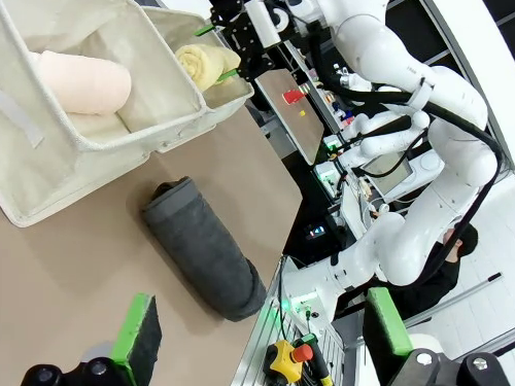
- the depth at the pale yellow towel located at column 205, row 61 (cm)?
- 58.4cm
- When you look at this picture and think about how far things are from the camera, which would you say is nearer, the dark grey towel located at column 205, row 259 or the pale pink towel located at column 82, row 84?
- The pale pink towel
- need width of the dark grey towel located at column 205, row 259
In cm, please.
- 8.8cm
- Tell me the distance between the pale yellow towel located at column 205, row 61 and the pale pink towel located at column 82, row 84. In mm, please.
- 231mm
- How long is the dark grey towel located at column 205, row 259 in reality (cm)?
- 22.4cm
